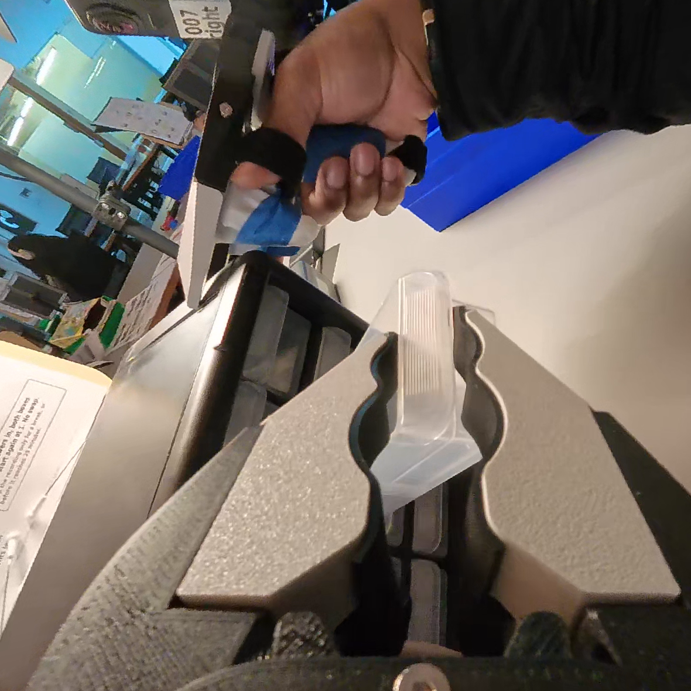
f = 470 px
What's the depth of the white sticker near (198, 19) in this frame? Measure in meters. ~0.289m
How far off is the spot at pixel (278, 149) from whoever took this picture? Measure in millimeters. ~264mm
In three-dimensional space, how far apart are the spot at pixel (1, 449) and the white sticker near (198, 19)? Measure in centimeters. ~43.2cm
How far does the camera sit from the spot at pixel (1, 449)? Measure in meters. ~0.508m
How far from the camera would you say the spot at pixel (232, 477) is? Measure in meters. ~0.085m
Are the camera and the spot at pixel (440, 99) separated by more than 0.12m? yes
